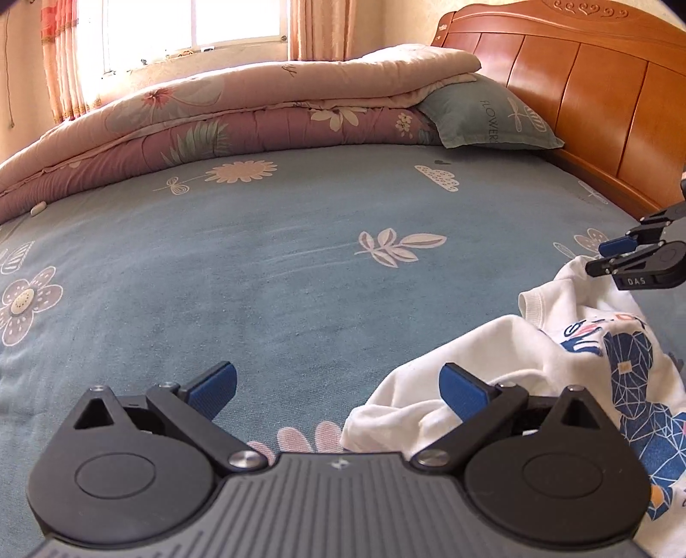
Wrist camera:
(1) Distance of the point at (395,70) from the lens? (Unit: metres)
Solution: approx. 0.700 m
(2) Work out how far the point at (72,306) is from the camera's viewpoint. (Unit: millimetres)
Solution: approx. 290 mm
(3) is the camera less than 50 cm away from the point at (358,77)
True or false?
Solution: false
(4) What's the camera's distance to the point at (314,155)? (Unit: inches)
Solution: approx. 27.1 in
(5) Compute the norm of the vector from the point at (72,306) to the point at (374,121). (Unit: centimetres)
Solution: approx. 76.8 cm
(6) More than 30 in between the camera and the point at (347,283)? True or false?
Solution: false
